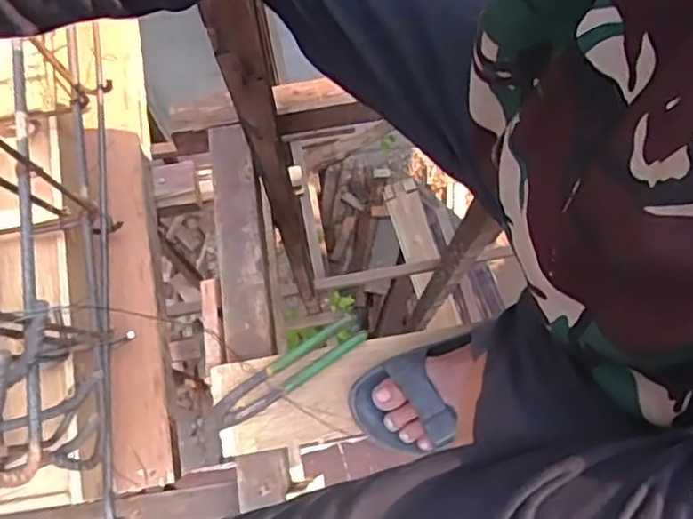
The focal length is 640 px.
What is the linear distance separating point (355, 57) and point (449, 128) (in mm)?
112

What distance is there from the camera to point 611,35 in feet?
0.829

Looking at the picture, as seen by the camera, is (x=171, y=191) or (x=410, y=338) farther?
(x=171, y=191)

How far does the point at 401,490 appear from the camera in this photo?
10.91 inches

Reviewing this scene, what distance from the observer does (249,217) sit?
78.7 cm

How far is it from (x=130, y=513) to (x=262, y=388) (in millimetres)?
237

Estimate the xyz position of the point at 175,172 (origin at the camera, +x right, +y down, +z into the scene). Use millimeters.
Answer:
(-259, -132, 977)

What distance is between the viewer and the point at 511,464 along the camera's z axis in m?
0.265

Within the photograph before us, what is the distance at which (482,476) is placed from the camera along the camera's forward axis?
26.2cm

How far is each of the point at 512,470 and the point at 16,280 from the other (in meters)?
0.655

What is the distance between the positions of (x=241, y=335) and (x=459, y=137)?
1.105 ft

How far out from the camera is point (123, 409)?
31.82 inches

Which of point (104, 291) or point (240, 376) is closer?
point (240, 376)

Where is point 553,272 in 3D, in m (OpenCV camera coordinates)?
(0.106, 0.007, 0.328)

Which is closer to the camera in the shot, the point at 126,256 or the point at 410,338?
the point at 410,338

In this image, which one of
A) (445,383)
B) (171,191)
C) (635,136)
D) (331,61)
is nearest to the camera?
(635,136)

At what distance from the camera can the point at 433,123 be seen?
1.972 feet

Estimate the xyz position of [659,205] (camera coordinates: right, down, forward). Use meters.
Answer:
(0.113, -0.019, 0.232)

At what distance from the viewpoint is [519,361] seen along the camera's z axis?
0.383m

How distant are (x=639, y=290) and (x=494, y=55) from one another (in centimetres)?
15.0

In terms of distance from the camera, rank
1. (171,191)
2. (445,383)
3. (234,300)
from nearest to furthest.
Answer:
1. (445,383)
2. (234,300)
3. (171,191)

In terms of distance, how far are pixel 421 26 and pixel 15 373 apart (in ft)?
1.486

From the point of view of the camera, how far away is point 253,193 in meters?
0.792
